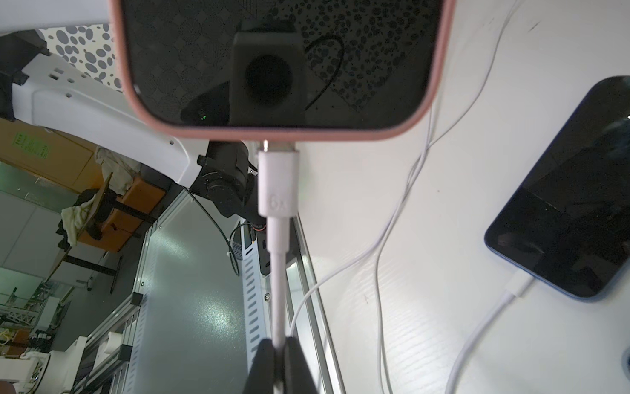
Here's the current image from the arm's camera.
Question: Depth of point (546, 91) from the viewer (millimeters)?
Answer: 278 mm.

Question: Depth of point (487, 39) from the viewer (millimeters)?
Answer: 340 mm.

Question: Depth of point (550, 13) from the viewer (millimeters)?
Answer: 306 mm.

